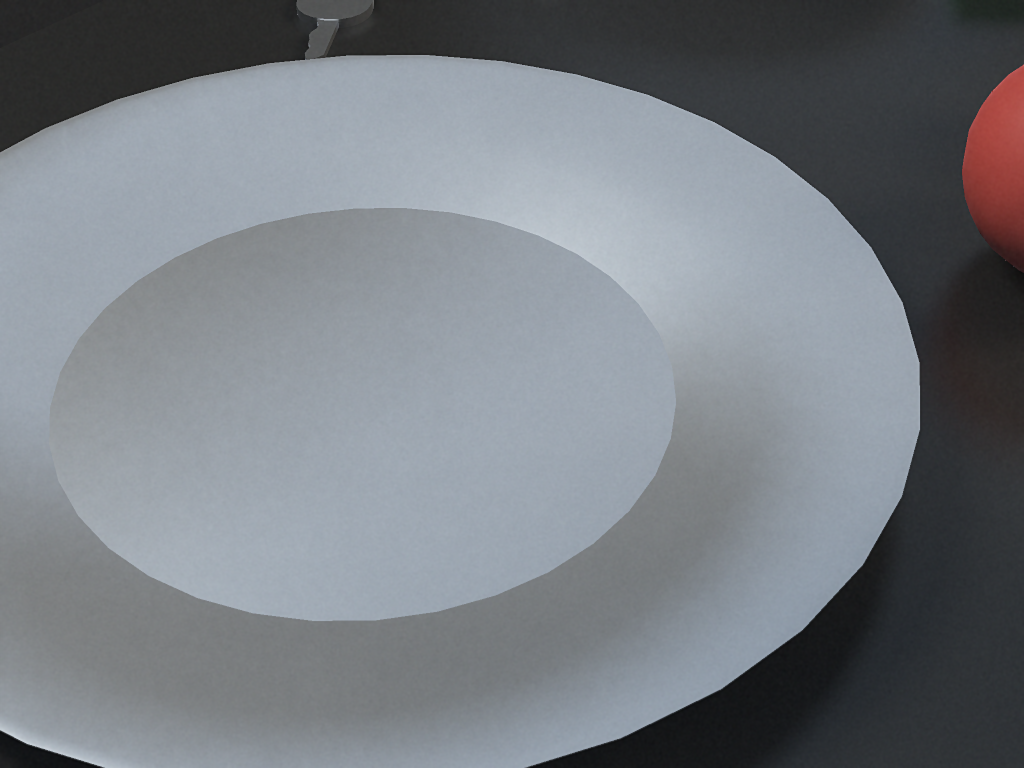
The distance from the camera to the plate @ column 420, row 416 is forty centimetres.
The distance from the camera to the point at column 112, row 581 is thirty-six centimetres.
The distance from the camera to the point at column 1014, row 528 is thirty-eight centimetres.
